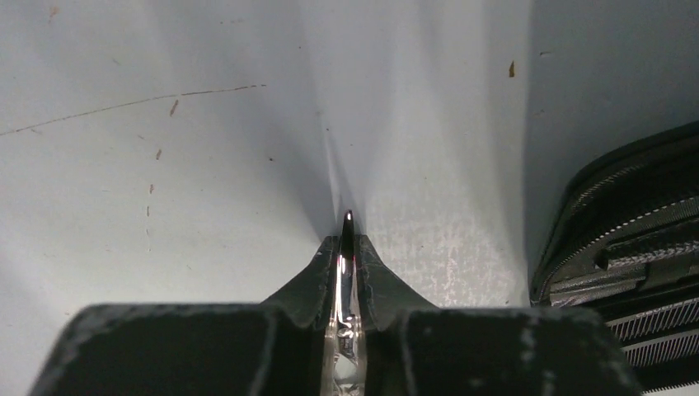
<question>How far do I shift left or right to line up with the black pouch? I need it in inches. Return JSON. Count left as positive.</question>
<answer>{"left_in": -3.8}</answer>
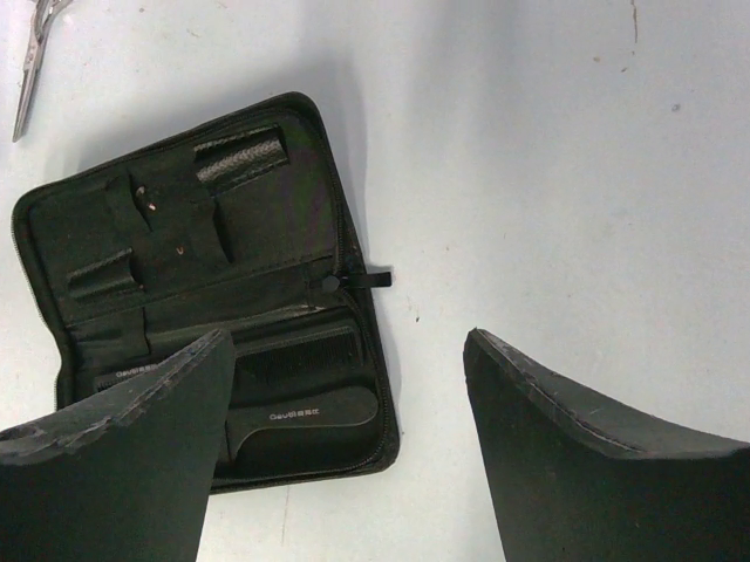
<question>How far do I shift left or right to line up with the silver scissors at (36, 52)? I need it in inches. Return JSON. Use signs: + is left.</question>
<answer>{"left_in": 10.2}</answer>
